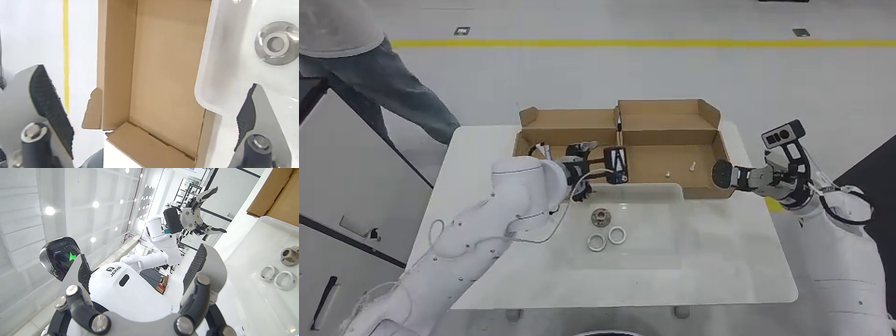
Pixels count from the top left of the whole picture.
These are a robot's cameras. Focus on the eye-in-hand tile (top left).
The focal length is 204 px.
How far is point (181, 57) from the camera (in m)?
0.361
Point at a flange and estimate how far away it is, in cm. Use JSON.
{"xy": [278, 43], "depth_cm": 24.4}
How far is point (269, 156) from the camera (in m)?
0.078
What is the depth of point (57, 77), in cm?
226.0
